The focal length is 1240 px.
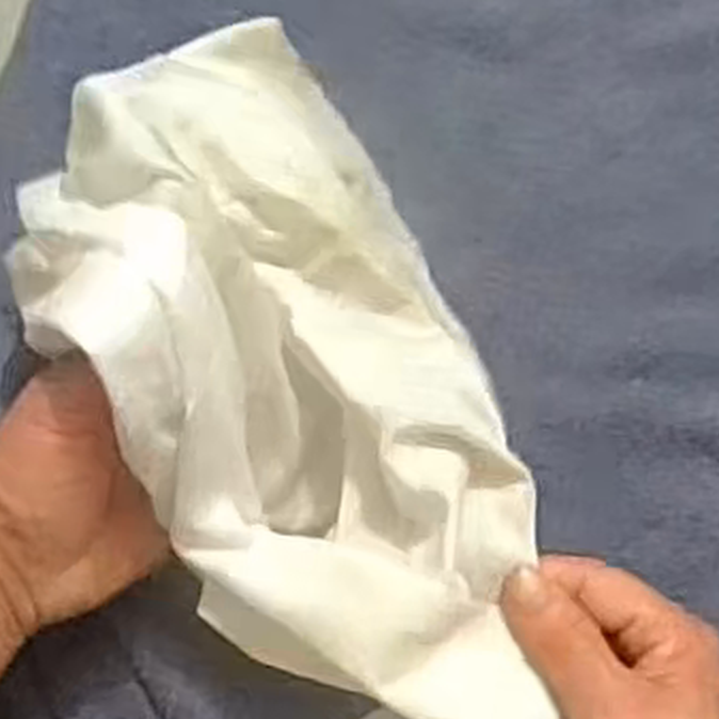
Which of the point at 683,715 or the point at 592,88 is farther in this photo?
the point at 592,88

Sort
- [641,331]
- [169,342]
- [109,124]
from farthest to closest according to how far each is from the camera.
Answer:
1. [641,331]
2. [109,124]
3. [169,342]

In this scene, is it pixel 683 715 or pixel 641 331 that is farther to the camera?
pixel 641 331

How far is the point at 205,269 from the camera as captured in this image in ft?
1.30

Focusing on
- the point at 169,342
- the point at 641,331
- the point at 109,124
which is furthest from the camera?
the point at 641,331

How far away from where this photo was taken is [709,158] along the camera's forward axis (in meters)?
0.52

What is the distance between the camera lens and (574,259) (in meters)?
0.51

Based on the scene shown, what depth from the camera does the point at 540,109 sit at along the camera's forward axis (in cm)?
52.2

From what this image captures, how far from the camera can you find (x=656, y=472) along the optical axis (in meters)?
0.50

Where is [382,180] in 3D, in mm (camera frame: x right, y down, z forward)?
(10, -72, 511)

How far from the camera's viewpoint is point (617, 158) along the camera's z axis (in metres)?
0.52

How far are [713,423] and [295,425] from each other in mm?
178

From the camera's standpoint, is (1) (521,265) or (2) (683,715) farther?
(1) (521,265)

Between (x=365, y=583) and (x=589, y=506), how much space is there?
0.397ft

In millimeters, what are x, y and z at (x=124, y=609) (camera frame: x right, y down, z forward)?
(-87, 93, 464)

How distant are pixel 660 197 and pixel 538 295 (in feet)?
0.22

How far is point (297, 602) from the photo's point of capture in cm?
41.6

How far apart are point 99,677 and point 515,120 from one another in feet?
0.91

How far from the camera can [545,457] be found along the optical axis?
488mm

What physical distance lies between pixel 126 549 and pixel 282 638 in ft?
0.20

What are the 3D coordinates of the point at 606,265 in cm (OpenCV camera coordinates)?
(10.1, -3.8, 50.8)

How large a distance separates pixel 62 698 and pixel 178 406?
0.481 ft

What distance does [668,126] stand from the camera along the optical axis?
523mm
